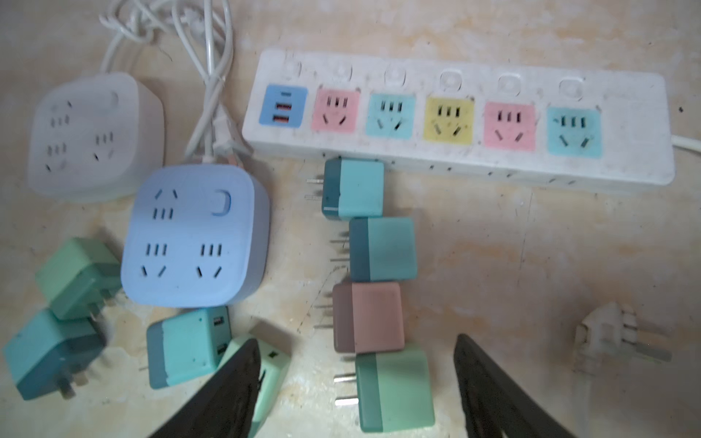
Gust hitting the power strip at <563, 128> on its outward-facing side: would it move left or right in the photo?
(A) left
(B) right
A
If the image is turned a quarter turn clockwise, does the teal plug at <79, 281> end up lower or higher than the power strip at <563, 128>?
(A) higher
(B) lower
A
